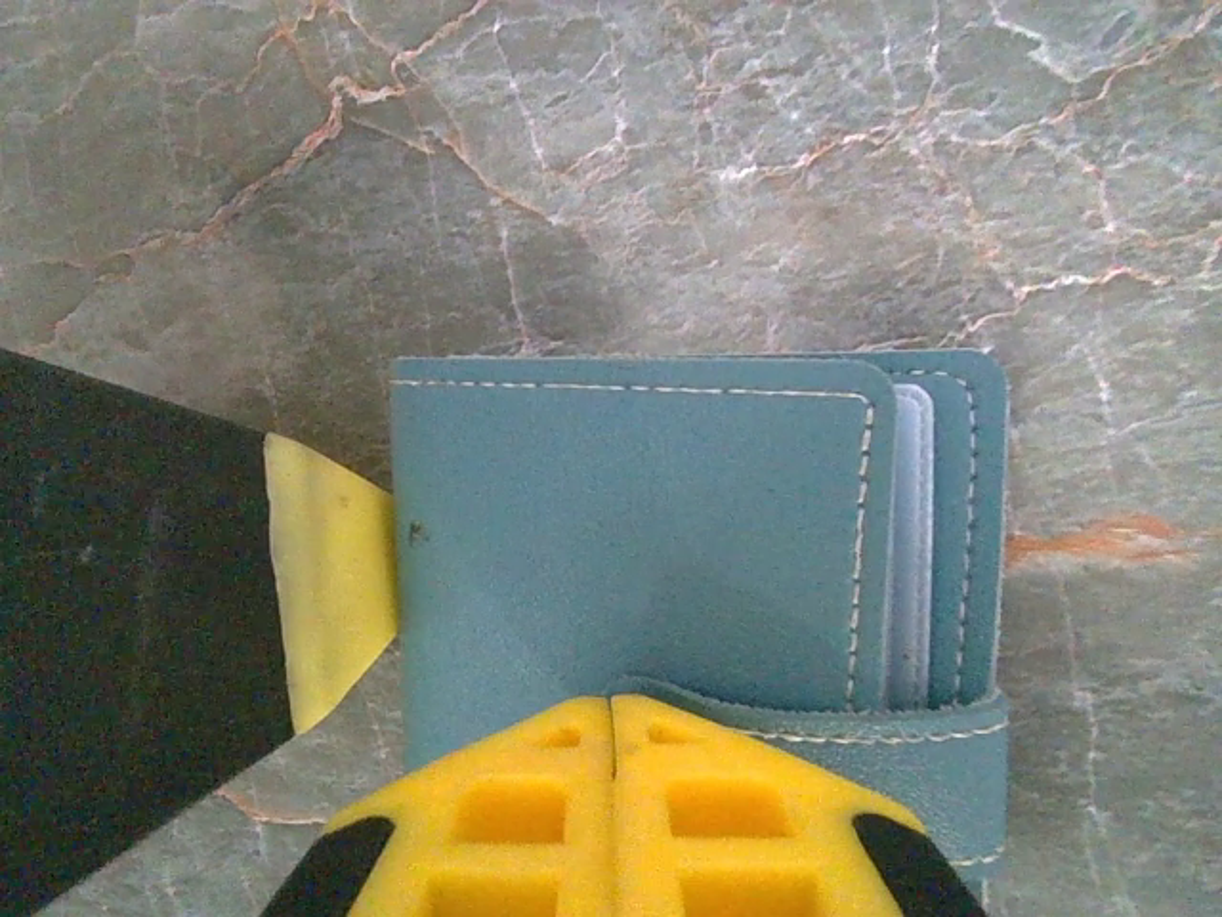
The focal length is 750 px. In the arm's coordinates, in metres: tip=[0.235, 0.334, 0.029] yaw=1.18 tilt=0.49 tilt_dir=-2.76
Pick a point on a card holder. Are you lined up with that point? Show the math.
Card holder: pixel (631, 553)
Where the gripper would land: (660, 683)
Gap right in the image ~ 0.001 m
Gap up in the image ~ 0.023 m
Image right, in the arm's axes = (cos(yaw), sin(yaw)) = (cos(1.18), sin(1.18)) = (0.381, 0.925)
Image up, in the arm's axes = (-sin(yaw), cos(yaw)) = (-0.925, 0.381)
Move = gap right * image right + gap up * image up = 0.001 * (0.381, 0.925) + 0.023 * (-0.925, 0.381) = (-0.021, 0.010) m
New position = tip + move = (0.235, 0.334) + (-0.021, 0.010) = (0.214, 0.344) m
Length of the move = sqrt((-0.021)**2 + 0.010**2) = 0.023 m
Lined up (within 0.02 m)? 0.023 >= 0.02, so no
